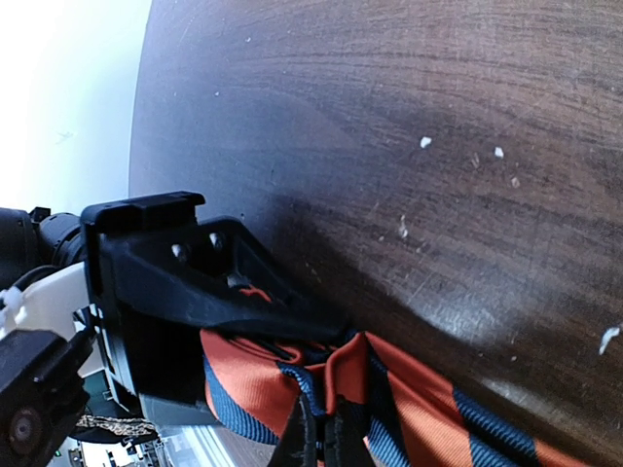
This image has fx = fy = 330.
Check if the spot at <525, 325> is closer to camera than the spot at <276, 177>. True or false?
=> True.
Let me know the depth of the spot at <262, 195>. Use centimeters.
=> 15.4 centimetres.
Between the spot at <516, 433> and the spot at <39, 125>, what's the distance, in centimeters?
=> 79.4 centimetres.
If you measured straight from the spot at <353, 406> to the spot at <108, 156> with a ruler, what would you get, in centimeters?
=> 71.1 centimetres.
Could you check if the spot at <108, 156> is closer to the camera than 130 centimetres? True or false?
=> True.
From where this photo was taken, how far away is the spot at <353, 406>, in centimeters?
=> 8.3 centimetres.
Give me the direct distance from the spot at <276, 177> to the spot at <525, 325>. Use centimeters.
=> 11.2 centimetres.
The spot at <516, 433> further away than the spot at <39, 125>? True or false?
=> False.
